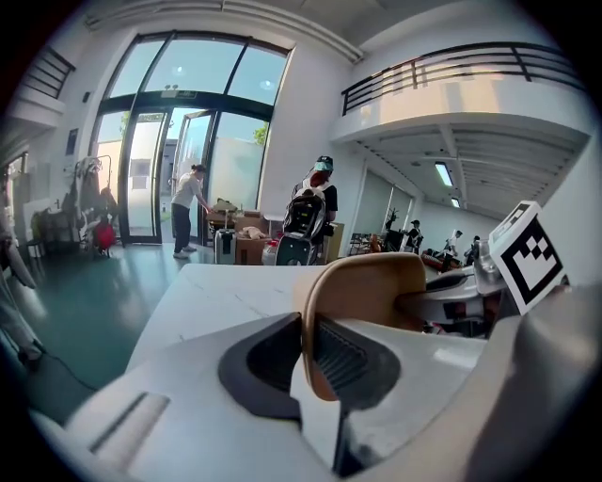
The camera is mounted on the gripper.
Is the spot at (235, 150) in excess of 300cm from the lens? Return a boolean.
false
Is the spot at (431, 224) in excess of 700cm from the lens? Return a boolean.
false
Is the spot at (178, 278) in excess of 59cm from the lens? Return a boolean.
false
